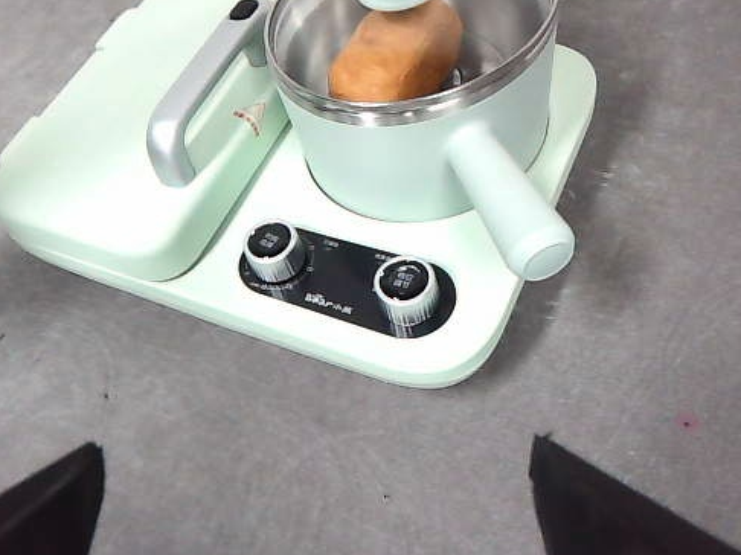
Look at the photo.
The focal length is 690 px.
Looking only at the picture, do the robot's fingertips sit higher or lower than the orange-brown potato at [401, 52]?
lower

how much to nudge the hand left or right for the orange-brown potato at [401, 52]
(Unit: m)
0.047 metres to the right

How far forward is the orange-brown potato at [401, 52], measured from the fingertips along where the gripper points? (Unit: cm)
around 28.9 centimetres

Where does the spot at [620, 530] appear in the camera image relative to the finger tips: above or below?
below

